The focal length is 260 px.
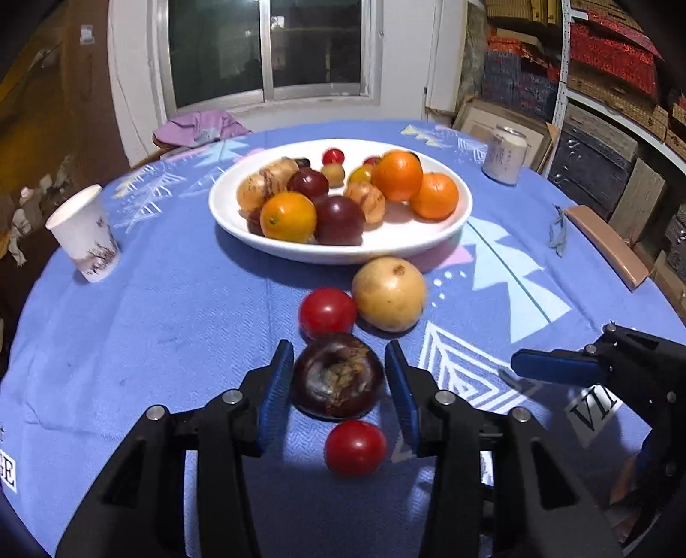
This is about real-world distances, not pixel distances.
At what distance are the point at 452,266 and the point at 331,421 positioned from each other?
5.95 inches

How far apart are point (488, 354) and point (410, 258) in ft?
0.319

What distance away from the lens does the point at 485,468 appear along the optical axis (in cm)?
9.6

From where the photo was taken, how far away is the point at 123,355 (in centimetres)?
13.6

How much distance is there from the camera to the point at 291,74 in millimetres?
1061

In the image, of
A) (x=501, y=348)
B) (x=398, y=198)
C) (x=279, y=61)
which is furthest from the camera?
(x=279, y=61)

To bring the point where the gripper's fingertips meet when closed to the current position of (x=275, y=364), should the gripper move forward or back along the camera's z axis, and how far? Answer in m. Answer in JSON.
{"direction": "back", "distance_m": 0.033}

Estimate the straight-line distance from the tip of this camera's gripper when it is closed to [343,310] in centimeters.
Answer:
2.4

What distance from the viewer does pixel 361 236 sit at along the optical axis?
7.70 inches

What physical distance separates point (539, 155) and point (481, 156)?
2.649 ft

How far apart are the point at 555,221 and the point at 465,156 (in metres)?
0.222

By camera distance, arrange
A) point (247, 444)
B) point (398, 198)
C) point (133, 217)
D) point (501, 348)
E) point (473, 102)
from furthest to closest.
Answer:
point (473, 102) > point (133, 217) > point (398, 198) > point (501, 348) > point (247, 444)

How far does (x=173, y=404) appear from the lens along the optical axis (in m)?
0.119

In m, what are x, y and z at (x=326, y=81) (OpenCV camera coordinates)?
(-0.069, -1.108, 1.142)

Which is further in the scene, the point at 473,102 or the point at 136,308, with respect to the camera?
the point at 473,102

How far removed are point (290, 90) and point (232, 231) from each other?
4.513 ft

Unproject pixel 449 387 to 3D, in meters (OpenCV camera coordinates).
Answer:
(0.063, 0.059, 0.132)

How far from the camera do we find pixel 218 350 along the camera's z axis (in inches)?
5.81

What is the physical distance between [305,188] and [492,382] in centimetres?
20.9

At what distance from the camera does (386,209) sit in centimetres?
24.3

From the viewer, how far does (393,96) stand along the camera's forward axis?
117.9 cm

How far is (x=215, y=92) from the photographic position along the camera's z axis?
3.334 feet

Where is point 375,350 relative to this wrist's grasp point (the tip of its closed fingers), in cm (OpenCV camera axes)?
(2.2, 0.5, 2.1)

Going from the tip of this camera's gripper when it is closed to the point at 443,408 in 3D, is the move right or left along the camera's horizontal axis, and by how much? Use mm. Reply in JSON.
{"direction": "right", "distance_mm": 33}

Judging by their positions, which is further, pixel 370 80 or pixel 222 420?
pixel 370 80

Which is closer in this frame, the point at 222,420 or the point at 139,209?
the point at 222,420

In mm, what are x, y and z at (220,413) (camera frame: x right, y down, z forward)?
(-35, 39, 66)
